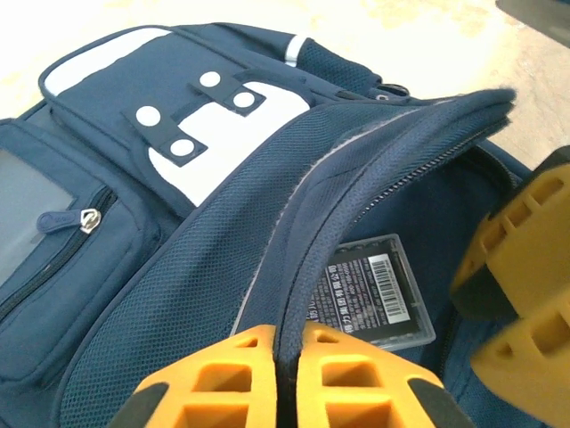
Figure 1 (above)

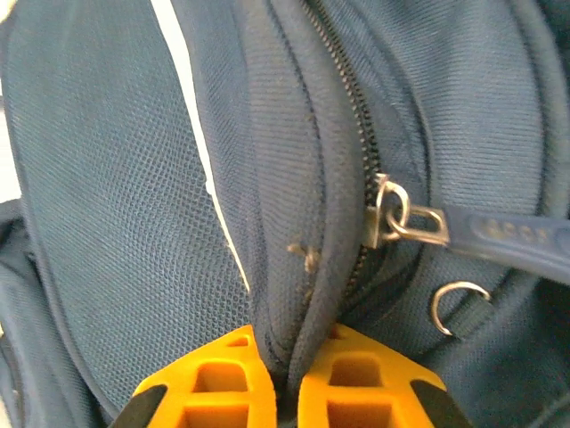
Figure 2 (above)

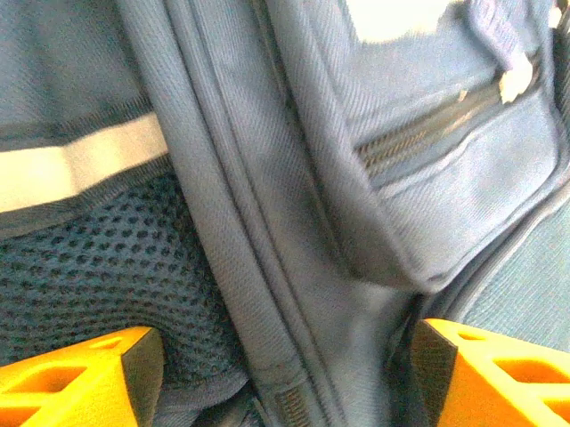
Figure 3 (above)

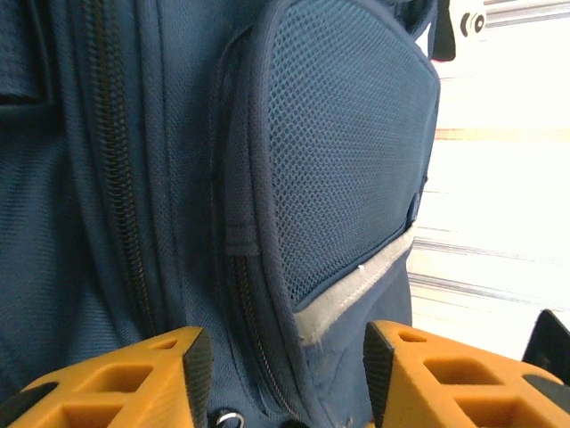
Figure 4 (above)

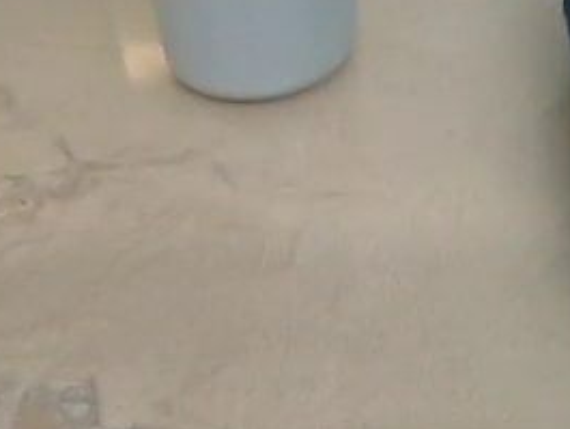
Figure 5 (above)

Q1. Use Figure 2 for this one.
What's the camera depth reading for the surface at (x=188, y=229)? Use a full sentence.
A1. The surface at (x=188, y=229) appears at a camera distance of 5 inches.

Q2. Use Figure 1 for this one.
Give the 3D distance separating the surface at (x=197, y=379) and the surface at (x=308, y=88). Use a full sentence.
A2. Taking depth into account, the surface at (x=197, y=379) and the surface at (x=308, y=88) are 9 inches apart.

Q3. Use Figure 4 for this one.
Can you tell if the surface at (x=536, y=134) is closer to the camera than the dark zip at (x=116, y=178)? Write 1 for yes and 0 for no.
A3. 0

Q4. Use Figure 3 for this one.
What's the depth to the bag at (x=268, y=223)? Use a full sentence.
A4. From where the picture was taken, the bag at (x=268, y=223) is about 3 inches away.

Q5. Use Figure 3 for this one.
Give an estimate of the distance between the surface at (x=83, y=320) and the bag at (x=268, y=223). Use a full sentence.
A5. The actual distance between the surface at (x=83, y=320) and the bag at (x=268, y=223) is close to 2 inches.

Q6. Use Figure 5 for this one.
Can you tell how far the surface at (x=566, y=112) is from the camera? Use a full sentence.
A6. From where the picture was taken, the surface at (x=566, y=112) is about 12 inches away.

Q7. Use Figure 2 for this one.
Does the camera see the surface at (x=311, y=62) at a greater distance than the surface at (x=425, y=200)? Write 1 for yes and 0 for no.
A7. 0

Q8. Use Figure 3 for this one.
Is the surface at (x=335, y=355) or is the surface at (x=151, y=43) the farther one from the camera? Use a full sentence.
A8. Of the two, the surface at (x=335, y=355) and the surface at (x=151, y=43), the farther is the surface at (x=335, y=355).

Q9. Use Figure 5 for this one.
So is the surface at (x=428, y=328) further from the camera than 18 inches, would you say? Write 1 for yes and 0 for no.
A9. 0

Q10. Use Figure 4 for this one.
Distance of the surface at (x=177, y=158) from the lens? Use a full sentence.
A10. The camera's distance to the surface at (x=177, y=158) comes out to 3 inches.

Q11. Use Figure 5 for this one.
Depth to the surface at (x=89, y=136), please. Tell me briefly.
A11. The scene depth at the surface at (x=89, y=136) is 12 inches.

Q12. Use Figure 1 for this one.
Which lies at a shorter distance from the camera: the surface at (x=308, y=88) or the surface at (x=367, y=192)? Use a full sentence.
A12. Looking at the surface at (x=308, y=88) and the surface at (x=367, y=192), the camera sits closer to the surface at (x=367, y=192).

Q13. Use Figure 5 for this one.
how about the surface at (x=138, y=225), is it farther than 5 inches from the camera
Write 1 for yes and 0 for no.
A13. 1

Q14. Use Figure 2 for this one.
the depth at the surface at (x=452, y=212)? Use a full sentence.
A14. The camera sees the surface at (x=452, y=212) at a depth of 4 inches.

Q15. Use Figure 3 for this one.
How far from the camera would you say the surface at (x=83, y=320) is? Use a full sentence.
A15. The distance between the lens and the surface at (x=83, y=320) is 3 inches.

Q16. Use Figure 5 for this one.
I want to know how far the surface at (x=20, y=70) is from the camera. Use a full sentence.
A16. The surface at (x=20, y=70) appears at a camera distance of 14 inches.

